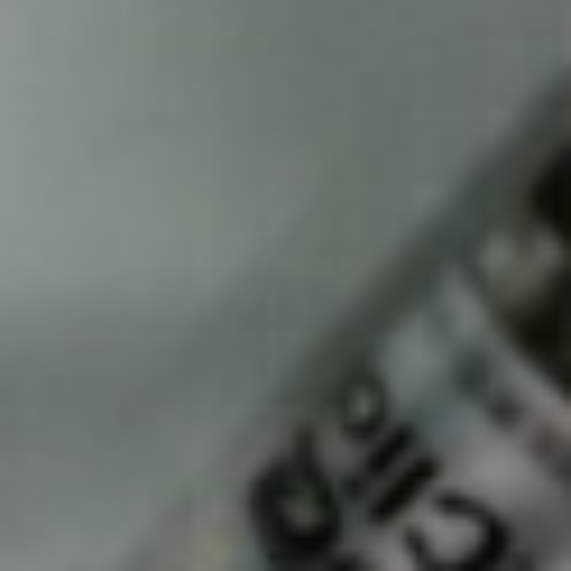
[request] how far away is the spot at pixel (207, 336) from the camera in this shot
A. 7.8 inches
B. 4.5 inches
C. 1.5 inches
D. 2.5 inches
[reply] D
[request] What's the depth to the spot at pixel (69, 290)?
A. 9.4 inches
B. 2.5 inches
C. 4.9 inches
[reply] B
[request] Give me the range from the camera to the spot at pixel (115, 151).
A. 9.6 inches
B. 2.4 inches
C. 4.8 inches
[reply] B
